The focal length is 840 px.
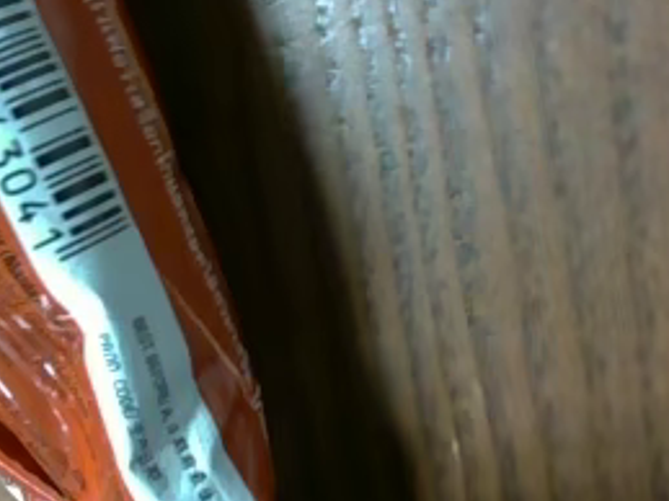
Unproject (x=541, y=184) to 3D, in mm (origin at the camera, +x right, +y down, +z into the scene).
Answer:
(16, -5, 73)

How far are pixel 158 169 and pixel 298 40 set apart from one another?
1.7 centimetres

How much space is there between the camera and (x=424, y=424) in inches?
3.25

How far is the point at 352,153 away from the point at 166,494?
35 mm

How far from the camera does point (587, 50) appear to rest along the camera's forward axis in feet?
0.23

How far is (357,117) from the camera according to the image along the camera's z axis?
0.251ft

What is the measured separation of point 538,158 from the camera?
0.07 metres

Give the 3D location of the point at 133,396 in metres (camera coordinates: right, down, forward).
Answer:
(-0.018, 0.013, 0.071)

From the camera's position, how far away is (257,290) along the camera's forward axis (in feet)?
0.28

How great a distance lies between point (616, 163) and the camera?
0.07 m

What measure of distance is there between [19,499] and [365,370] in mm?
55

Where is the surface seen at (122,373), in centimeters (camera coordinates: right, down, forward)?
(-1.9, 1.1, 7.1)

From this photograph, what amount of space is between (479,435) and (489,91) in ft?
0.10

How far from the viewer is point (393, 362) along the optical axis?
0.08 meters

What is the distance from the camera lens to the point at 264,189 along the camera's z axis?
81mm

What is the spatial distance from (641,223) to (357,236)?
0.02 metres

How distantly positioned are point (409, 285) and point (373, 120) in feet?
0.05

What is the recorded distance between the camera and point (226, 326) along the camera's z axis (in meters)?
0.08
